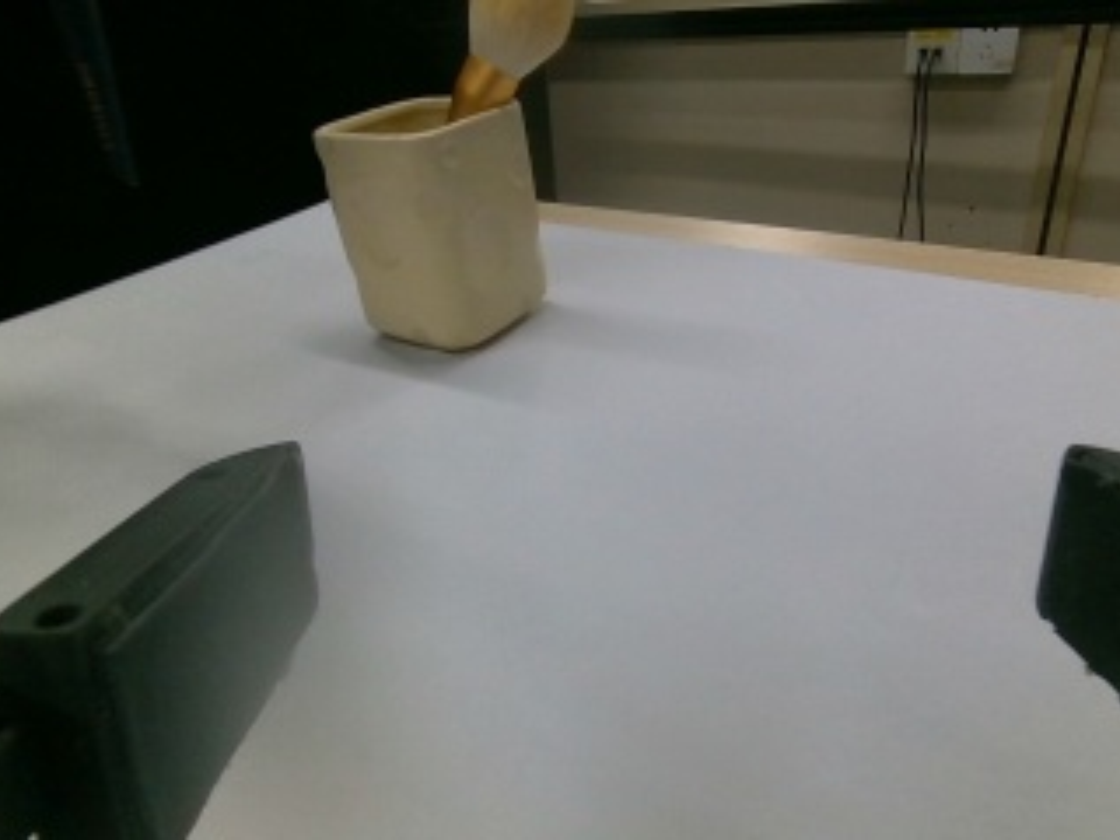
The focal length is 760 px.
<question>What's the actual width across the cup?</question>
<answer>~97 mm.</answer>
